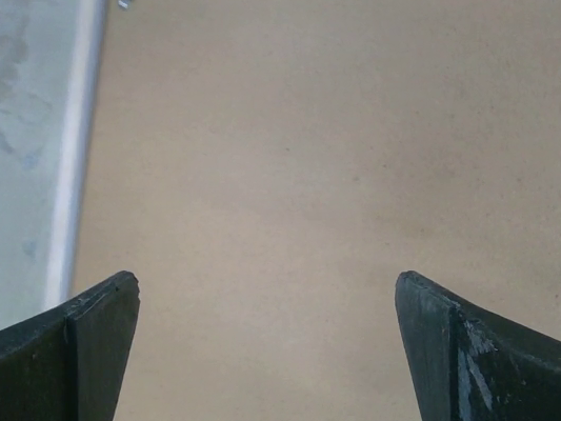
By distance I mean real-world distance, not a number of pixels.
Question: how far is it pixel [555, 175] to pixel [328, 312]
Answer: Pixel [555, 175] and pixel [328, 312] are 0.131 meters apart.

Question: Verify: pixel [487, 69] has smaller depth from the camera than pixel [328, 312]. (Y/N)
Answer: Y

Question: At what distance from the camera does pixel [555, 175] appear?
Answer: The range from the camera to pixel [555, 175] is 0.211 meters.

